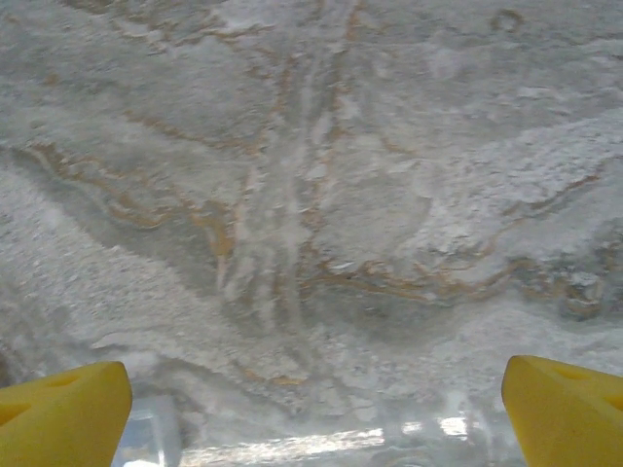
the surface at (x=527, y=212) depth (from camera)	7.4 in.
the grey marble table at (x=292, y=195) z distance from camera	7.7 in.
the surface at (x=336, y=444) camera range	7.9 in.
the surface at (x=417, y=252) camera depth	7.6 in.
shallower of the surface at (x=348, y=64) and the surface at (x=582, y=413)	The surface at (x=582, y=413).
